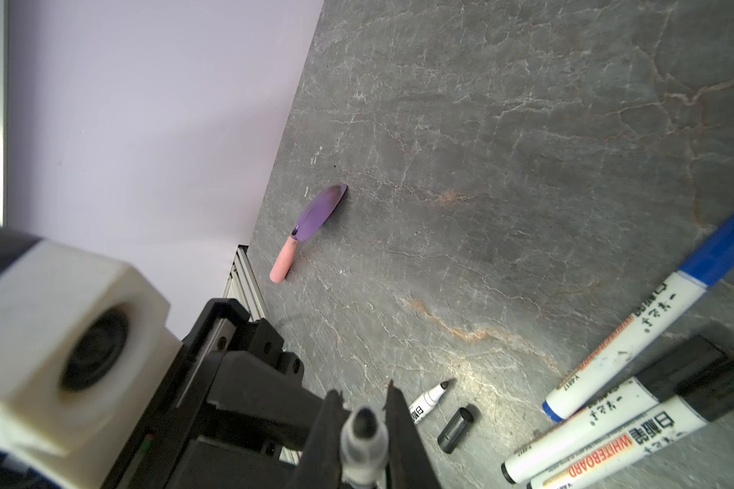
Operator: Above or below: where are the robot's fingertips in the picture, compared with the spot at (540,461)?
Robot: In the picture, the robot's fingertips are above the spot at (540,461).
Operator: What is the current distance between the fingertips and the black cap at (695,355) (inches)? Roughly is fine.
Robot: About 6 inches straight-line.
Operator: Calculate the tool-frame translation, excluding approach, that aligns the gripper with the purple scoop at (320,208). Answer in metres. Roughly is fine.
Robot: Shift 0.05 metres to the left and 0.06 metres down.
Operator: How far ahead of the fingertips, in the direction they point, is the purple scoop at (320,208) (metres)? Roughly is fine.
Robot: Around 0.31 metres to go.
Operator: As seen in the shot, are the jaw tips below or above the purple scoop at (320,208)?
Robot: In the shot, the jaw tips are below the purple scoop at (320,208).
